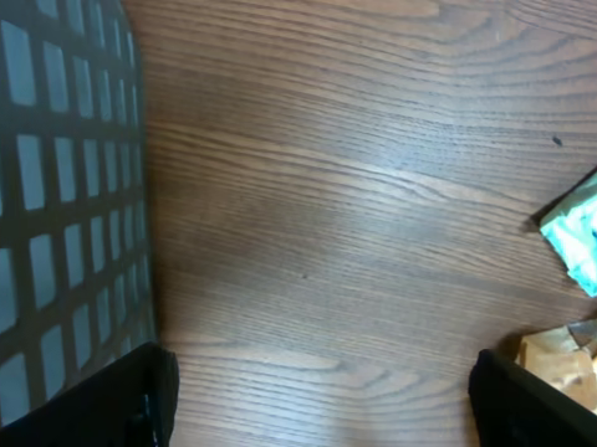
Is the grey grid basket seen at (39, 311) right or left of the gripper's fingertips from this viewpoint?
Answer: left
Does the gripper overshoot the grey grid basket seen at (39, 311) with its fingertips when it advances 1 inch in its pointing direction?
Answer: no
